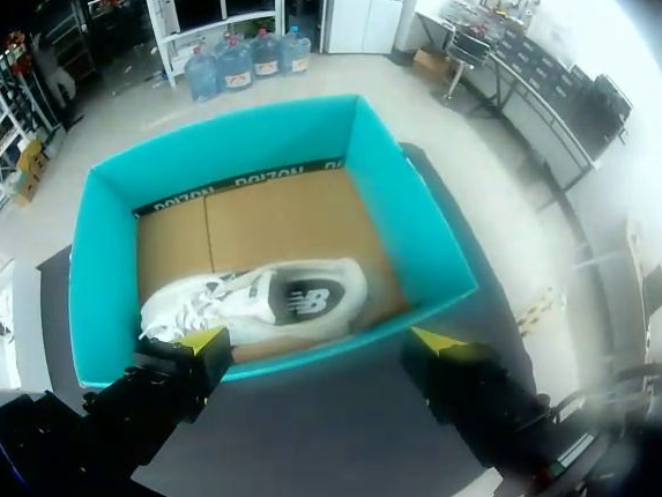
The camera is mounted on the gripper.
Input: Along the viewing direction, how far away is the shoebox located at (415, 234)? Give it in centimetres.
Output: 27.7 centimetres
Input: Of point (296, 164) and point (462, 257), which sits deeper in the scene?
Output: point (296, 164)
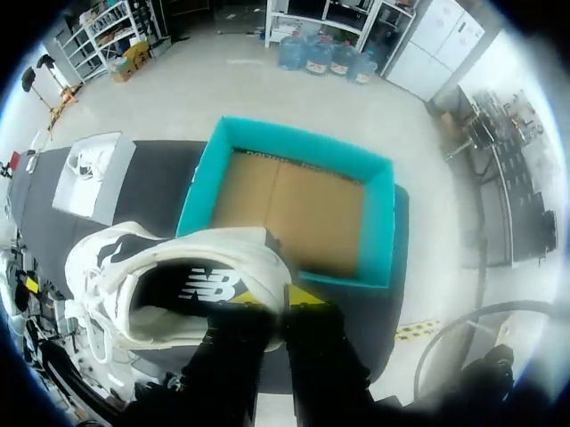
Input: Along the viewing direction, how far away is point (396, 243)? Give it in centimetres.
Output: 48.4 centimetres
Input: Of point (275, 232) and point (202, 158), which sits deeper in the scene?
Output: point (275, 232)
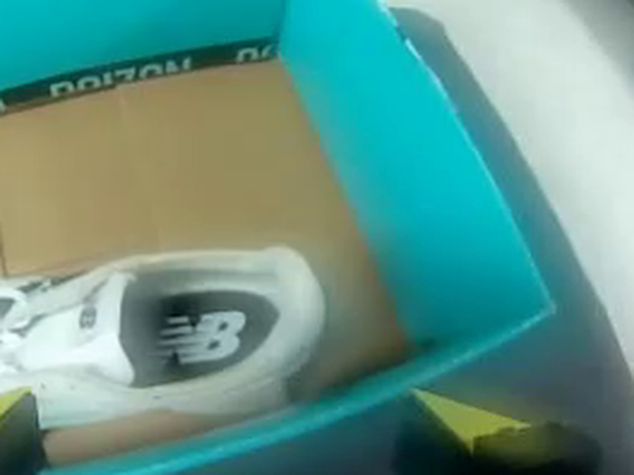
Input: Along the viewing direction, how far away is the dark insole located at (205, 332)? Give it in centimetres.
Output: 27.3 centimetres
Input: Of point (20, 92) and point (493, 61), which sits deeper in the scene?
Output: point (493, 61)
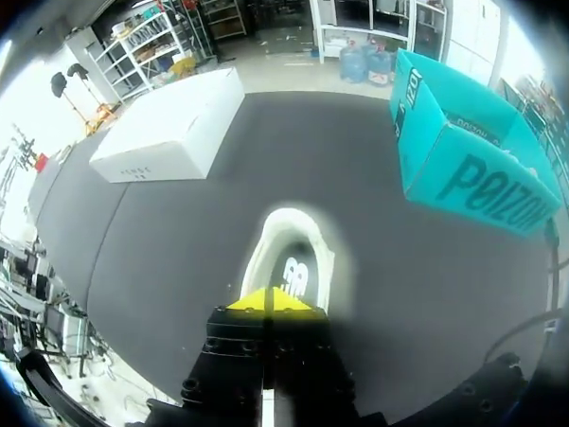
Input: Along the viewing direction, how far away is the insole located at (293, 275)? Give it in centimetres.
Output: 21.2 centimetres
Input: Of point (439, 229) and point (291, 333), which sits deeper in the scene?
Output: point (439, 229)
